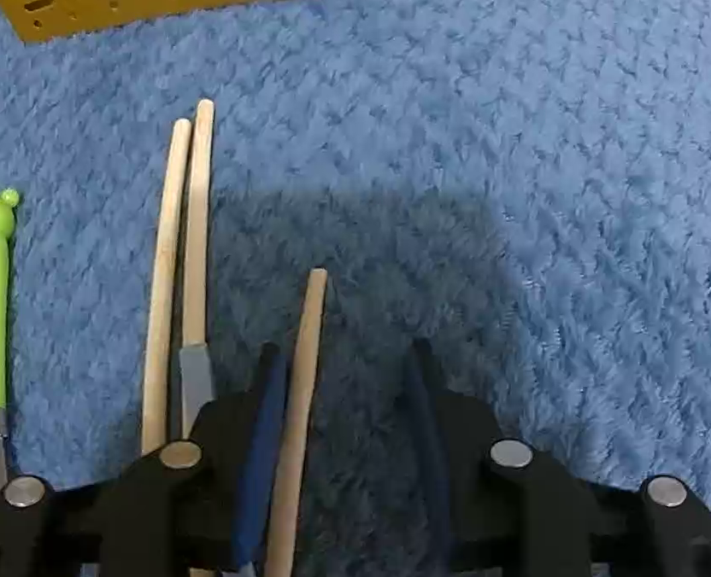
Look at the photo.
Is the single chopstick at pixel (302, 385) less than 9 cm from the camera?
a. No
b. Yes
-> a
How much more remote from the camera is the surface at (99, 179) than the surface at (620, 209)? Roughly is fine.
-> 2 cm.
For this image, determine the depth of the grey spoon handle at pixel (196, 375).
a. 6 cm
b. 13 cm
c. 27 cm
d. 59 cm
-> b
The surface at (74, 315) or the surface at (709, 426), which one's closer?
a. the surface at (709, 426)
b. the surface at (74, 315)
-> a
